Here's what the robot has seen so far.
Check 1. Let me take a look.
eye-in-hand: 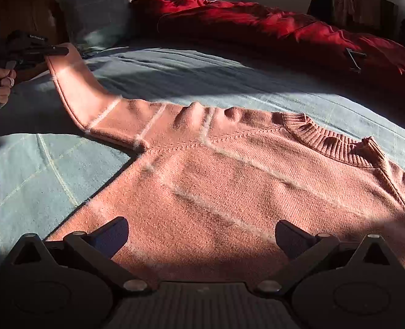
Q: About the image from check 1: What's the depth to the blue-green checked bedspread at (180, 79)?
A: ~0.536 m
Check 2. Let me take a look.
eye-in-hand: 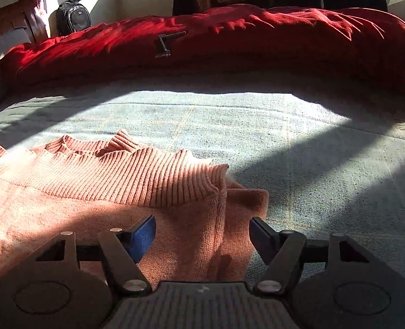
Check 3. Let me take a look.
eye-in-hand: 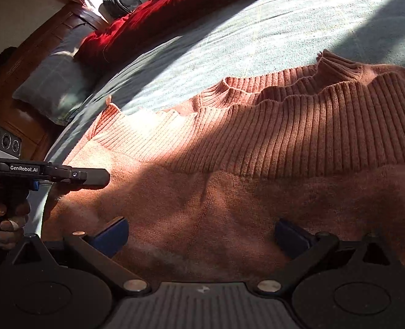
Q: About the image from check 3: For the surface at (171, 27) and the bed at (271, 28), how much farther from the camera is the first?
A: ~0.386 m
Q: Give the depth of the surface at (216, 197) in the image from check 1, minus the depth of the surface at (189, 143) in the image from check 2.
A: -0.043 m
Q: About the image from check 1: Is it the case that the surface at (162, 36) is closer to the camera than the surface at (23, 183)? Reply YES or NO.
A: NO
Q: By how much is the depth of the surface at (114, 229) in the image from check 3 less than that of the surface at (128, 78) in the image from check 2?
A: 0.455 m
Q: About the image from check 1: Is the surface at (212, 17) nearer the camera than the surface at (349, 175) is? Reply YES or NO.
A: NO
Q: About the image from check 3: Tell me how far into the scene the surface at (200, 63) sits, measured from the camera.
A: ~0.410 m
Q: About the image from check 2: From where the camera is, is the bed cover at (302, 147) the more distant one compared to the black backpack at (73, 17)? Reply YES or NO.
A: NO
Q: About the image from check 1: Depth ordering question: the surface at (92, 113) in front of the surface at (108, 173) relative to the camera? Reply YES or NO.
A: NO
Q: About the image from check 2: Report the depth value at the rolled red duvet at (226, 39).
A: ~0.464 m
